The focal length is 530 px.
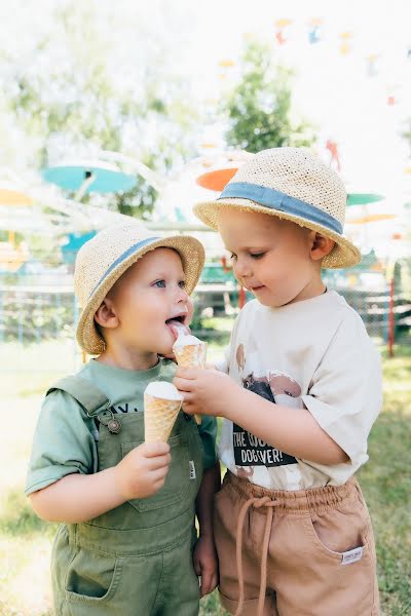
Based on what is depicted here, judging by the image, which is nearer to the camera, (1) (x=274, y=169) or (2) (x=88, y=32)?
(1) (x=274, y=169)

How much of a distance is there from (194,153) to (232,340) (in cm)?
2213

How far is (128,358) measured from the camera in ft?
5.63

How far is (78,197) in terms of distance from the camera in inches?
346

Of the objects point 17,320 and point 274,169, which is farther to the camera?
point 17,320

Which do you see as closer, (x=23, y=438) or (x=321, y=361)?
(x=321, y=361)

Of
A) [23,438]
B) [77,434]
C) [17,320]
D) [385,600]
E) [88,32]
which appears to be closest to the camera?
[77,434]

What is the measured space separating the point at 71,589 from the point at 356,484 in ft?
3.04

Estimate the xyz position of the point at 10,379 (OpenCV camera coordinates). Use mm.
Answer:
(-2913, 1068, 7996)

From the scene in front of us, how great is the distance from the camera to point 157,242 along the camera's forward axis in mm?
1638

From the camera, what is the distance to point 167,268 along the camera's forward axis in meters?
1.70

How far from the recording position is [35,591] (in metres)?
2.53

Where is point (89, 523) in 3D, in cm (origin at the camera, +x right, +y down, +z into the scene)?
(-34, 63, 155)

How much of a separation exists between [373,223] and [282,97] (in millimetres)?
12286

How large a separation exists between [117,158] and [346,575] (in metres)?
7.89

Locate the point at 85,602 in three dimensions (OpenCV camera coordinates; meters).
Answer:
(-0.34, 0.84, 1.52)

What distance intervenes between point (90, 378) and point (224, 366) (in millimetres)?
560

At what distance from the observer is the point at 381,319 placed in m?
13.4

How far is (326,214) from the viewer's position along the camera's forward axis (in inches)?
61.1

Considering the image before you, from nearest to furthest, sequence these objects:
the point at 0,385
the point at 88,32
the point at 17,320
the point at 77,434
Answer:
the point at 77,434, the point at 0,385, the point at 17,320, the point at 88,32

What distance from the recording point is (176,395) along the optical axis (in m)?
1.35

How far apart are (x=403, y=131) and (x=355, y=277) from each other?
15.0ft

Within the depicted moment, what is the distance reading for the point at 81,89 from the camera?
819 inches
